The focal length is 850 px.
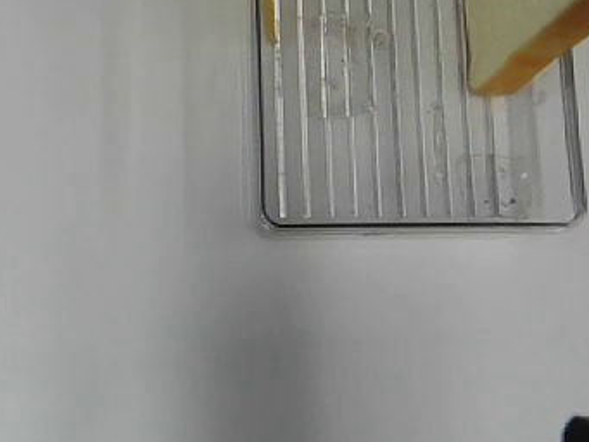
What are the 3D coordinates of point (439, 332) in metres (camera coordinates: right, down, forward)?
(0.065, 0.050, 0.391)

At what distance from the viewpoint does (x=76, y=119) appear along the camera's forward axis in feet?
1.25

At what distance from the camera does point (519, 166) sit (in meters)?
0.41

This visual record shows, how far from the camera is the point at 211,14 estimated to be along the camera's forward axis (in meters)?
0.40

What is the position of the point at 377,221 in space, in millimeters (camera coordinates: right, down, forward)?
(37, 1, 394)

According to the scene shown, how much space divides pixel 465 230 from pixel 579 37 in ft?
0.31

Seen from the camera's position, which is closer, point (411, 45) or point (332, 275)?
point (332, 275)

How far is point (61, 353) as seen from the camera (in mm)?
359

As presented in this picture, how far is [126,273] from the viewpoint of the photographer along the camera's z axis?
371 millimetres

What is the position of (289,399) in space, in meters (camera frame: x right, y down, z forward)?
(-0.002, 0.079, 0.372)

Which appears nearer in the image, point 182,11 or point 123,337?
point 123,337

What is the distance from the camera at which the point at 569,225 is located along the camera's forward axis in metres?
0.41

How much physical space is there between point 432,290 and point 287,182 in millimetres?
82

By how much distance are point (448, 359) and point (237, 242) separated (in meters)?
0.11

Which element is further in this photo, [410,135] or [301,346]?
[410,135]

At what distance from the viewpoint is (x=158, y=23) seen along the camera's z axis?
1.302 ft

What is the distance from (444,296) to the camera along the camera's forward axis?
395 millimetres

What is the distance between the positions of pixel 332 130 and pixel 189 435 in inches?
6.06

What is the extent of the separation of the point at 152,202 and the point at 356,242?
0.310 feet

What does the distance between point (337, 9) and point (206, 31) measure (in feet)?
0.21

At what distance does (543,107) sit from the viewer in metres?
0.42
